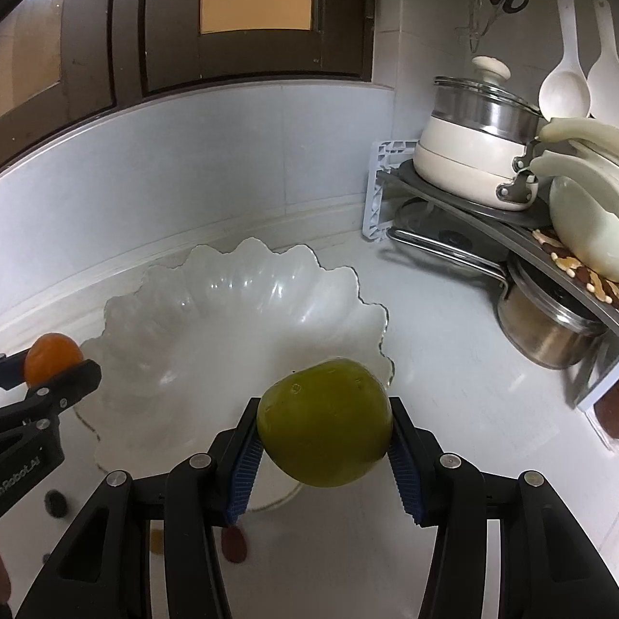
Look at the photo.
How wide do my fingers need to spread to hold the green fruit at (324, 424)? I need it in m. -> 0.05 m
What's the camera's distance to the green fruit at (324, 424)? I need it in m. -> 0.09 m
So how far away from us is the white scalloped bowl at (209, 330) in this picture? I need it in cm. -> 31 cm
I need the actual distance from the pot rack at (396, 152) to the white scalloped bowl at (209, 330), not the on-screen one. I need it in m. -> 0.34 m
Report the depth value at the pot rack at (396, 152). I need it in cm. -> 35 cm
